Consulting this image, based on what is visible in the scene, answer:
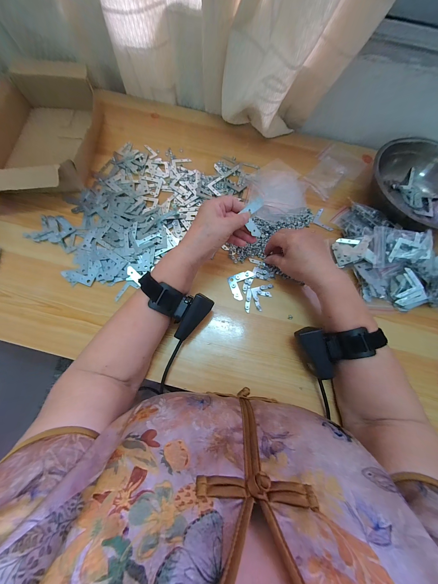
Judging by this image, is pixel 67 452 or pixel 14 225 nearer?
pixel 67 452

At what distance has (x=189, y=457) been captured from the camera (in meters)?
0.164

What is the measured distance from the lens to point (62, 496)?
0.132 metres

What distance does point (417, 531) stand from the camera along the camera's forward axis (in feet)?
0.447

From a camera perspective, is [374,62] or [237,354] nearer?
[237,354]

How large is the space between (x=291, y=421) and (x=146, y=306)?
0.203 m

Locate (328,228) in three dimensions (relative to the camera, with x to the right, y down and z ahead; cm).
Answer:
(21.8, -12.6, 41.4)

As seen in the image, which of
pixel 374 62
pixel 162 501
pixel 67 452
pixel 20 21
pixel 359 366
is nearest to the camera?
pixel 162 501

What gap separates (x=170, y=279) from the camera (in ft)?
0.863

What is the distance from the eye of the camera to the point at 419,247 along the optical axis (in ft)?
1.110

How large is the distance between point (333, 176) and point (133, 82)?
0.519 metres

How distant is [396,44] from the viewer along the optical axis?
1.199ft

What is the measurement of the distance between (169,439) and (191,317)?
151mm

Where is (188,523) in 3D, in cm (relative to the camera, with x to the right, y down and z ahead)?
(-1.9, 14.2, 12.7)

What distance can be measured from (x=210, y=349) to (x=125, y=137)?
513 mm

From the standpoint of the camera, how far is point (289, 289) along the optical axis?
14.35 inches

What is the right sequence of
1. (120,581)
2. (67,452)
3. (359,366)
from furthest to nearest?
(359,366), (67,452), (120,581)

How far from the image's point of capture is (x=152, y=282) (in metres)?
0.262

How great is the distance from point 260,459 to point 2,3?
881 millimetres

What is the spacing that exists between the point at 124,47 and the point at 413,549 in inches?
31.14

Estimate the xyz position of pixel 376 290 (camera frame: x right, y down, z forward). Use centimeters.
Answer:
(27.1, -0.3, 35.6)

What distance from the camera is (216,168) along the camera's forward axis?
17.77 inches
